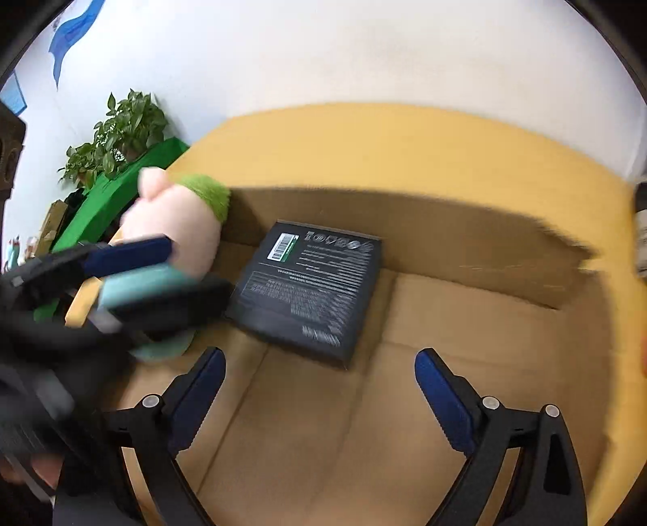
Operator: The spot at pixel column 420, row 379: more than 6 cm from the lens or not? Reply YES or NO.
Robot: YES
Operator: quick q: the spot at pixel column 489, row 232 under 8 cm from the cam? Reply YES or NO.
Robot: NO
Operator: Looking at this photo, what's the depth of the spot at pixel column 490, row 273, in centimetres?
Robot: 16.5 cm
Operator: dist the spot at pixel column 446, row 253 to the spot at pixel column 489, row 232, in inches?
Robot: 1.5 in
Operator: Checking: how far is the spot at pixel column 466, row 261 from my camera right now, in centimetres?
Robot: 17.0 cm
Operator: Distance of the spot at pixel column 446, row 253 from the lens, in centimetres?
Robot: 17.2 cm
